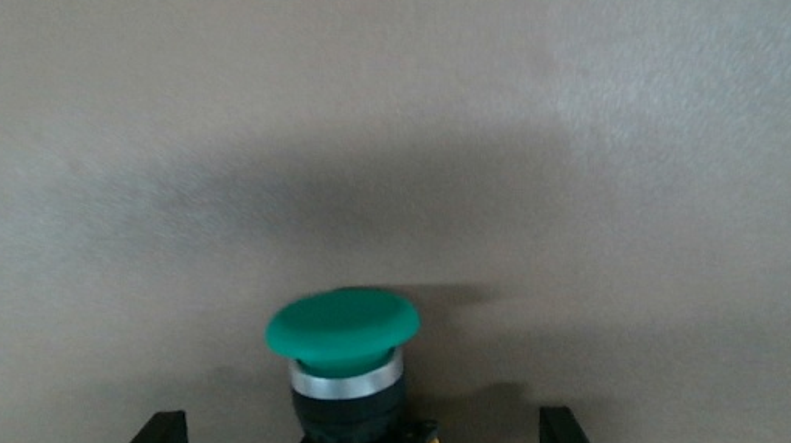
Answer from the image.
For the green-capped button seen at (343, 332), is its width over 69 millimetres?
no
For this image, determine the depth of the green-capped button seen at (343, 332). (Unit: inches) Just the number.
5.7
